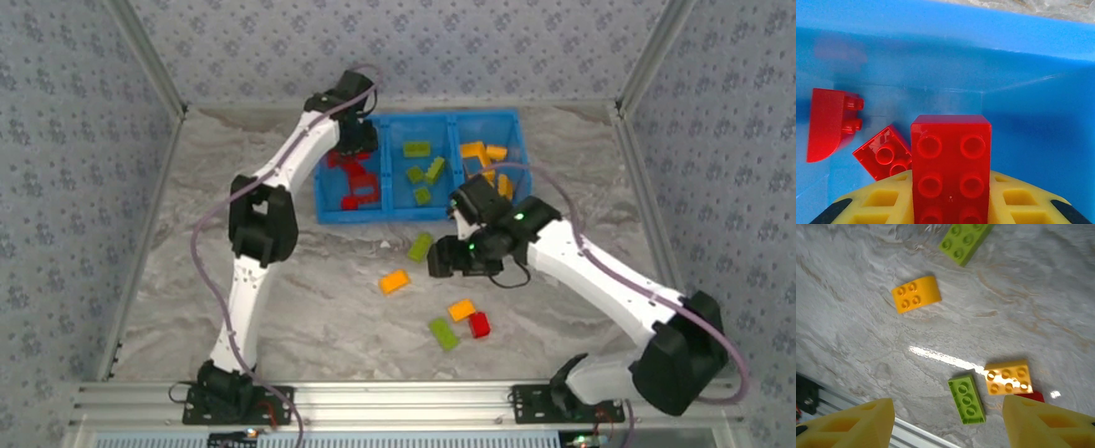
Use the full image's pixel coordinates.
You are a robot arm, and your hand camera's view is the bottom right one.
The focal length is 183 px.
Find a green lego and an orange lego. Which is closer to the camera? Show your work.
Green lego: pixel (966, 399), depth ~ 23.6 cm
Orange lego: pixel (1008, 378), depth ~ 19.9 cm
Comparison: 19.9 < 23.6
Closer to the camera: orange lego
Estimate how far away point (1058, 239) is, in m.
0.173
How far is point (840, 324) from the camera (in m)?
0.297
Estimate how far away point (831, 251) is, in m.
0.271
